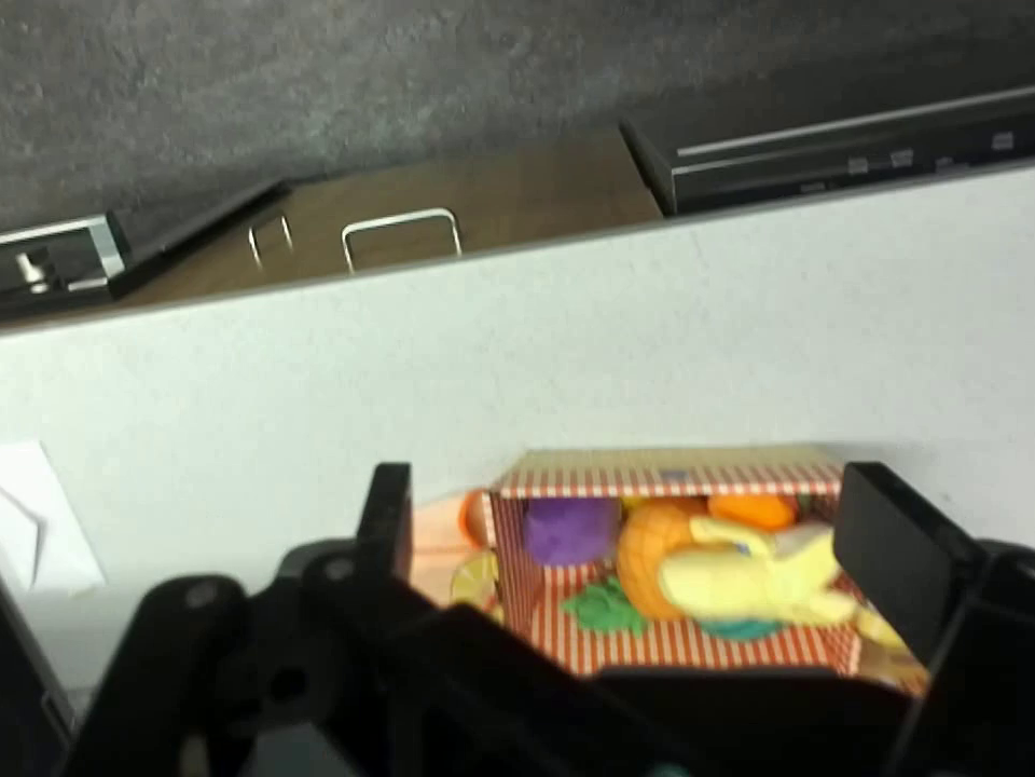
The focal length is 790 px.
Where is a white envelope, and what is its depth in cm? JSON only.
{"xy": [56, 539], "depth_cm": 78.5}
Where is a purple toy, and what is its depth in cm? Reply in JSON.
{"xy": [570, 529], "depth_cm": 60.6}
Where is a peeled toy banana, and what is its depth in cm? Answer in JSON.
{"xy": [751, 581], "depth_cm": 52.5}
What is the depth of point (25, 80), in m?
1.54
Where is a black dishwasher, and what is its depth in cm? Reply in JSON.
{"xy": [907, 150], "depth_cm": 57.3}
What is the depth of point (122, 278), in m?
0.86
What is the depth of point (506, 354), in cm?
63.6
